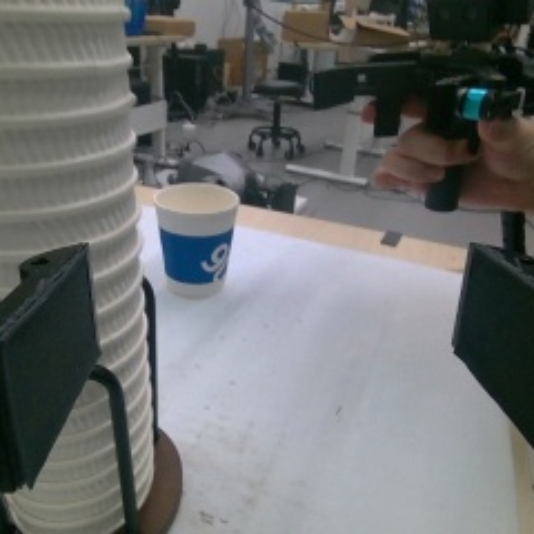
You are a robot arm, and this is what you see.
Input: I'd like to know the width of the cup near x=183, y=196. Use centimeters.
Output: 6.4 centimeters.
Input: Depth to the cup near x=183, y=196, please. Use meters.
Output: 0.472 meters.
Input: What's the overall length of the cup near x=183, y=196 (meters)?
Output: 0.110 meters.
